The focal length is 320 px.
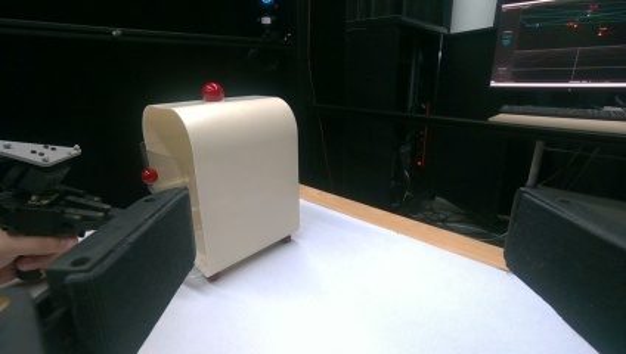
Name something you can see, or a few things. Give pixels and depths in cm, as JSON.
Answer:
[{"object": "monitor", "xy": [561, 44], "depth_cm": 131.4}, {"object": "cabinet", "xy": [244, 177], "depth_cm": 39.0}]

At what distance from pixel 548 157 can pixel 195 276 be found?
1.95m

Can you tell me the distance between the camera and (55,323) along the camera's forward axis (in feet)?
0.17

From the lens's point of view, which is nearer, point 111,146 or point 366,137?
point 111,146

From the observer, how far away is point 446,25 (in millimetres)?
2101

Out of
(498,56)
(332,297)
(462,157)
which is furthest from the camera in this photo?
(462,157)

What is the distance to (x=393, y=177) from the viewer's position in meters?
2.08

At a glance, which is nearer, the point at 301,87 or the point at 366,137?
the point at 301,87

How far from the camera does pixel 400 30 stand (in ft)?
5.48

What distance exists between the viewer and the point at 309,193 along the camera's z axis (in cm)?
73.6

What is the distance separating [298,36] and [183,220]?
1.58m

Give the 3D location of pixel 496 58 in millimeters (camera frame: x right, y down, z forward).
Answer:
(850, -551, 1475)

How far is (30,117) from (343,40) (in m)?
1.23

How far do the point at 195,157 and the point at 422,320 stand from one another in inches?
11.57

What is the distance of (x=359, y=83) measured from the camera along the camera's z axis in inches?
66.64

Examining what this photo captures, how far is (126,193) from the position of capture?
3.953 feet

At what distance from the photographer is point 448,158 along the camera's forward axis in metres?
2.10

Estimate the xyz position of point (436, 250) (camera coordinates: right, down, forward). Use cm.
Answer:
(17.8, 10.6, 46.3)
